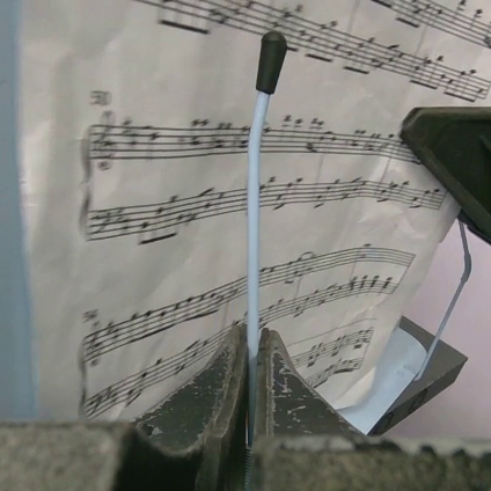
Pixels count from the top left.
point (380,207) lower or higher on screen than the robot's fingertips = higher
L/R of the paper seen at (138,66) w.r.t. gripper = left
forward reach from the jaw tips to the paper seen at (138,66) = 3.7cm
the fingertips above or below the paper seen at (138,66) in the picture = below
